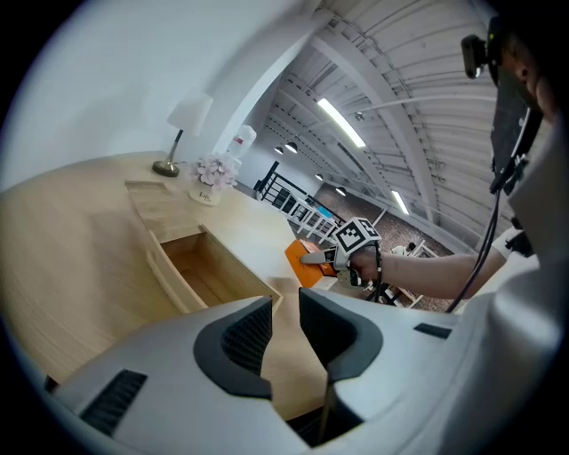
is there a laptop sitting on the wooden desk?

no, no laptop there

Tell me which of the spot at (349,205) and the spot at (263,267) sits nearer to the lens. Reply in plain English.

For the spot at (349,205) versus the spot at (263,267), closer to the camera is the spot at (263,267).

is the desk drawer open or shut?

The drawer is pulled open.

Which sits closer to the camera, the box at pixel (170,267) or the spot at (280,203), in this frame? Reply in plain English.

Comparing how far the box at pixel (170,267) and the spot at (280,203) are from the camera, the nearer is the box at pixel (170,267).

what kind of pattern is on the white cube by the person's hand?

black and white square marker pattern

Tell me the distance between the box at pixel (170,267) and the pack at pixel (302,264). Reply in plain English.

The Euclidean distance from the box at pixel (170,267) to the pack at pixel (302,264) measures 0.29 meters.

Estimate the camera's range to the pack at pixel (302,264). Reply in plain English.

The pack at pixel (302,264) appears at a camera distance of 0.35 meters.

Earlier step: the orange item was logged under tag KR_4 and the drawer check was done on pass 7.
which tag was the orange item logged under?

It was logged under tag KR_4.

